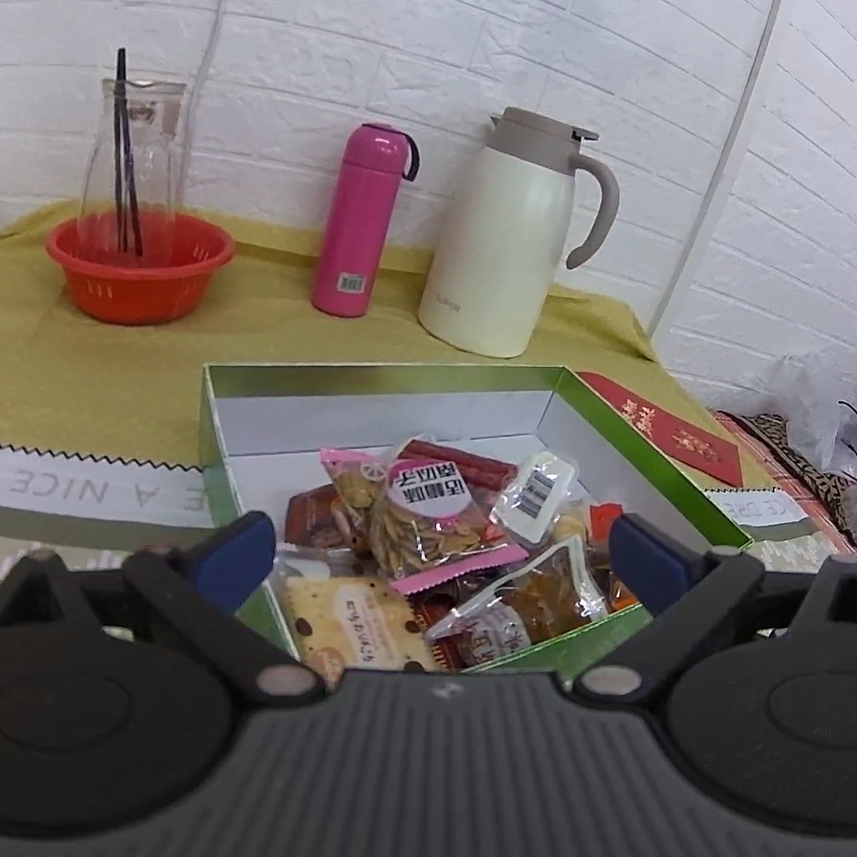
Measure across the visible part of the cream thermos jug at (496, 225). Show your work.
True size ≈ 14.9 cm
Opposite edges: (451, 203), (579, 266)
Apparent size = sqrt((579 - 451)^2 + (266 - 203)^2) = 143 px
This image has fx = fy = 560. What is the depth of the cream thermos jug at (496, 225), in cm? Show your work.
Distance from the camera = focal length * true size / apparent size = 560 * 14.9 / 143 = 58.3 cm
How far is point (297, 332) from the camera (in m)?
0.516
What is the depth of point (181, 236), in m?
0.511
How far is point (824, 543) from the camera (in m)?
0.455
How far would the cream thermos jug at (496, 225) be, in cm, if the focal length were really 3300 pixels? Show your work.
Distance from the camera = focal length * true size / apparent size = 3300 * 14.9 / 143 = 343.8 cm
